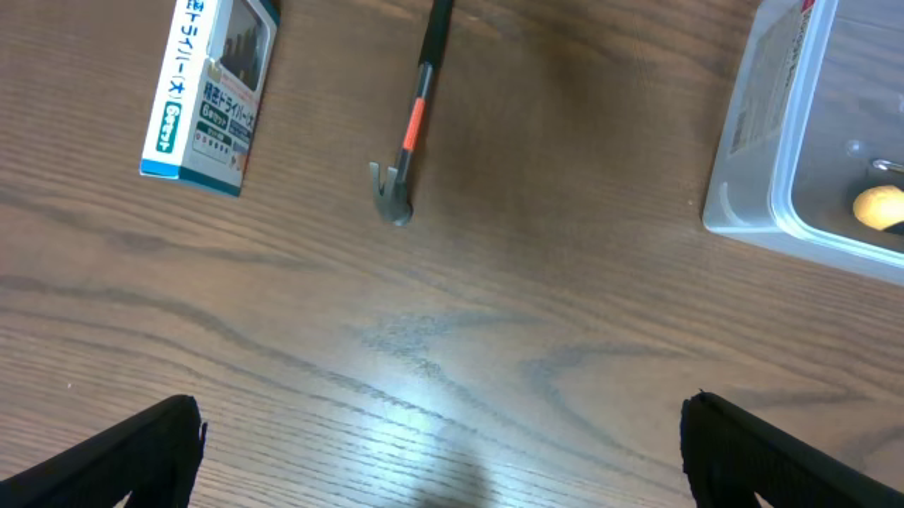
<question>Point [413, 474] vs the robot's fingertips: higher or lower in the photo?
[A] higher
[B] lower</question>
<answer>[B]</answer>
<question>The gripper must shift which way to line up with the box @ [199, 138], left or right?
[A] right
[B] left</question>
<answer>[B]</answer>
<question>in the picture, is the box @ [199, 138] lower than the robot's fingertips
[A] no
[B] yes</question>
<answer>[A]</answer>
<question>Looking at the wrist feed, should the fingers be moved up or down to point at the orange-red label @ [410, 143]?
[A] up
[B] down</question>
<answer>[A]</answer>
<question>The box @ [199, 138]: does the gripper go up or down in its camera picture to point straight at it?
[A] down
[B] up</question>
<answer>[B]</answer>
